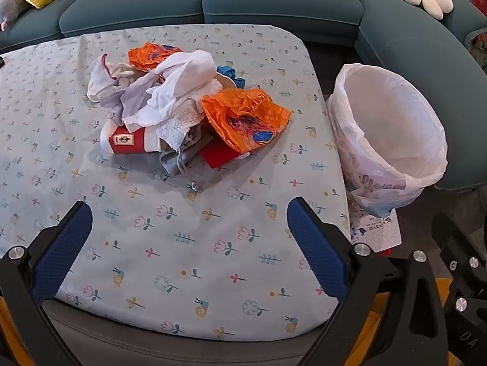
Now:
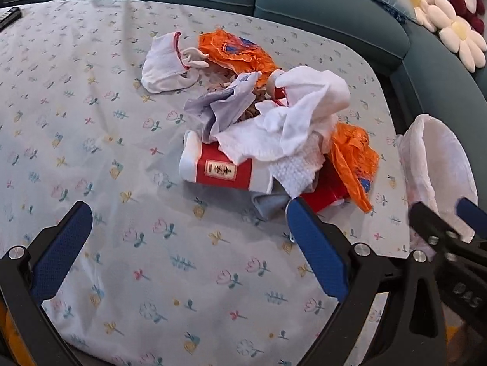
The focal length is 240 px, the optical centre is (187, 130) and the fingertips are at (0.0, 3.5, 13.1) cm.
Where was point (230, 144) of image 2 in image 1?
[131, 121]
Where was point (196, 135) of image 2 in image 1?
[112, 121]
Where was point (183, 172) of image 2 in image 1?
[104, 147]
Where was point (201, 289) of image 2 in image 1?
[124, 232]
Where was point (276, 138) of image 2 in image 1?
[158, 109]
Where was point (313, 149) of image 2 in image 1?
[186, 111]
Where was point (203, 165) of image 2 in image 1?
[112, 138]
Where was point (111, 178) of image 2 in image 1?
[66, 163]
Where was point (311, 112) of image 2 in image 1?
[174, 84]
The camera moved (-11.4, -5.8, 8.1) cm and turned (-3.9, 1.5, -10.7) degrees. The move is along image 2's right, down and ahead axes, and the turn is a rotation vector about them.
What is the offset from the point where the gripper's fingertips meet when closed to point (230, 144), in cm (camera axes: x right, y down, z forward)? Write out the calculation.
In image 1: (131, 121)
Lens distortion: small
With the camera's turn undone = (131, 121) rotated by (3.9, -1.5, 10.7) degrees = (128, 94)
Disparity in x = 128 − 230 = -102 px
Pixels from centre = 128 − 187 = -59 px
Depth = (focal length × move right − pixels from centre × move ahead) ÷ disparity = (240 × (-11.4) − (-59) × 8.1) ÷ (-102) = (-2736 − (-477.9)) ÷ (-102) = -2258.1 ÷ (-102) = 22.1 cm
Right of the camera = (x − centre x) × depth ÷ focal length = (230 − 187) × 22.1 ÷ 240 = 4.0 cm
Down from the camera = (y − centre y) × depth ÷ focal length = (144 − 130) × 22.1 ÷ 240 = 1.3 cm
Offset = (right, down, depth) − fingertips = (4.0, 1.3, 22.1) − (0.0, 3.5, 13.1) = (4.0, -2.2, 9.0) cm
Is that point where the fingertips would close? no
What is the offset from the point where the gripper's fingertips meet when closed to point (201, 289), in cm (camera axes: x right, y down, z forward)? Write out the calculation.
In image 1: (124, 232)
Lens distortion: too large to triangulate
Depth ≈ 18.2 cm
Right of the camera ≈ 1.3 cm
Down from the camera ≈ 14.3 cm
Offset = (right, down, depth) − fingertips = (1.3, 14.3, 18.2) − (0.0, 3.5, 13.1) = (1.3, 10.8, 5.1) cm
Is that point where the fingertips would close? no
